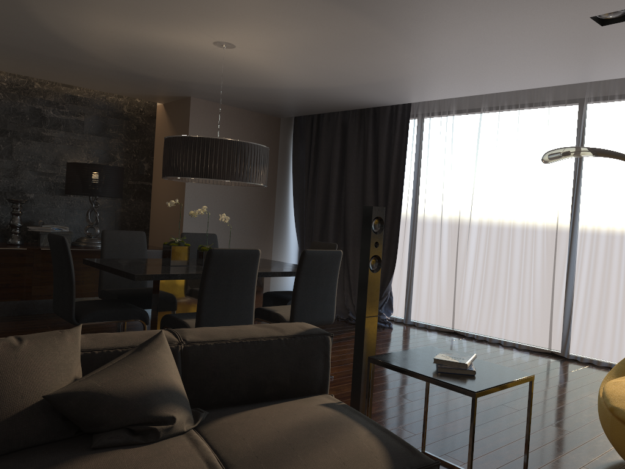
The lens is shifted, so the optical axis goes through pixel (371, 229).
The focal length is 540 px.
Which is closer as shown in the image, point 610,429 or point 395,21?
point 610,429

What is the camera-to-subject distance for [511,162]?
18.3 ft

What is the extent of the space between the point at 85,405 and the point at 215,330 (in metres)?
0.69

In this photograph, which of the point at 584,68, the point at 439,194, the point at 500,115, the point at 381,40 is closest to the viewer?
the point at 381,40

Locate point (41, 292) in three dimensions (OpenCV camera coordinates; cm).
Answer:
(-341, 65, 554)

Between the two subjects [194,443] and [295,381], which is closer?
[194,443]

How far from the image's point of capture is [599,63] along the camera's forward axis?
4083 millimetres

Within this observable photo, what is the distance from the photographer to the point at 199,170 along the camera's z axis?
12.7 feet

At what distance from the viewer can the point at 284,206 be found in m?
7.41

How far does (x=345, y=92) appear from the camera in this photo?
5.55 meters

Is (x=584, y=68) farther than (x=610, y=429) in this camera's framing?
Yes

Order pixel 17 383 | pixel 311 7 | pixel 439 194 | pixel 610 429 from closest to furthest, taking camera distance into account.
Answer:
pixel 17 383 < pixel 610 429 < pixel 311 7 < pixel 439 194

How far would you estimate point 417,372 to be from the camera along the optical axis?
2.27 m

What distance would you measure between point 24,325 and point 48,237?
1975mm

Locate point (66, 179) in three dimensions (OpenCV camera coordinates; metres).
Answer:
(-3.39, -0.55, 5.98)

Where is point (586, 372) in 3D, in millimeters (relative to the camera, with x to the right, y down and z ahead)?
(1882, 1250, 4696)

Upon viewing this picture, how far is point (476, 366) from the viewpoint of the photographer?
8.04ft

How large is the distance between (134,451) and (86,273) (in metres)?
4.85

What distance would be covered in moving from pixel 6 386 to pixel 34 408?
10 cm

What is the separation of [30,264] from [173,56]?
2.67 meters

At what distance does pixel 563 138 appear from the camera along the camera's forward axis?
205 inches

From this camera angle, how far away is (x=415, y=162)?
632 cm

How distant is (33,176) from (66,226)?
66 cm
